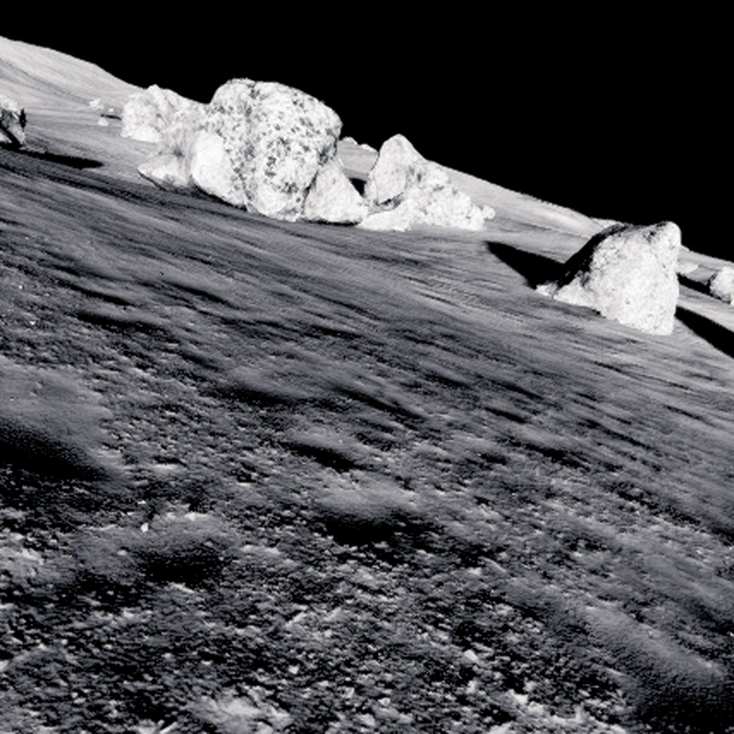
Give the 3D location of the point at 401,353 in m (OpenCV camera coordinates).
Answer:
(0.60, -0.30, 9.82)

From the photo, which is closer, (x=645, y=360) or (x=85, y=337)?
(x=85, y=337)

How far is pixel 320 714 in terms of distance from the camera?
2.62 meters

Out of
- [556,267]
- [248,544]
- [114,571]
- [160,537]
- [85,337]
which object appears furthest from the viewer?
[556,267]

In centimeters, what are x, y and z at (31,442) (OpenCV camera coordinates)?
(-224, 49, 369)

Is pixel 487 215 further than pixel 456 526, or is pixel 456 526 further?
pixel 487 215

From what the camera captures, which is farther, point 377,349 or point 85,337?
point 377,349

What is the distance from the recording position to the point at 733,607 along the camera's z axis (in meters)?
5.11

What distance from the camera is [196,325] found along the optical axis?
7365 mm

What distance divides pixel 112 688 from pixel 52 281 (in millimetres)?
6174

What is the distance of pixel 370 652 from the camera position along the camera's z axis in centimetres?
307

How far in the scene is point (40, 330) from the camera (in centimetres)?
545

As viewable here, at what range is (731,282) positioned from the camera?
1354 inches

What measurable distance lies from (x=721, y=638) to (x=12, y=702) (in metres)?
4.69

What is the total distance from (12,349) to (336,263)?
1444 cm

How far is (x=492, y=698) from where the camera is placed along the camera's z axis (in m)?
3.09

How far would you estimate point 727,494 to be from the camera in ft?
27.7

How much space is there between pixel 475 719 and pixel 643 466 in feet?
21.0

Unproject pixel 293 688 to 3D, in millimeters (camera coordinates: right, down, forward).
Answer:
(-341, 1434, 2692)

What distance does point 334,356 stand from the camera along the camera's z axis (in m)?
8.18

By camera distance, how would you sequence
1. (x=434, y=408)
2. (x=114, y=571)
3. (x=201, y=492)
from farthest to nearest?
(x=434, y=408), (x=201, y=492), (x=114, y=571)

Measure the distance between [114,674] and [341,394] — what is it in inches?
175

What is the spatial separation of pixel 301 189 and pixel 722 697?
29723 millimetres
